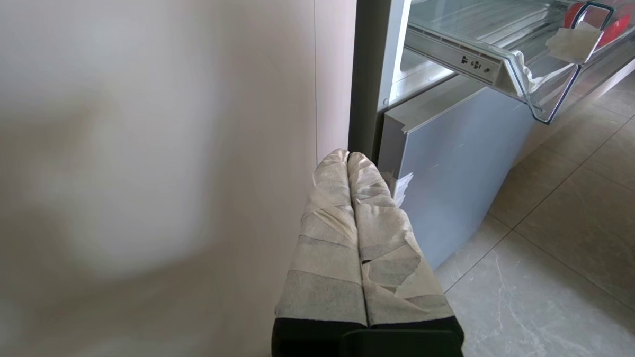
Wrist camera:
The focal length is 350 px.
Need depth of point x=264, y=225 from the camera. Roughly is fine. around 55 cm
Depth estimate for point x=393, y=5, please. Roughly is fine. around 43 cm
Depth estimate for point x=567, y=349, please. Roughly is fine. around 105 cm
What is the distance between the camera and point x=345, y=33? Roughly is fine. around 43 cm
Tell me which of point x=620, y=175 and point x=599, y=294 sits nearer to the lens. point x=599, y=294
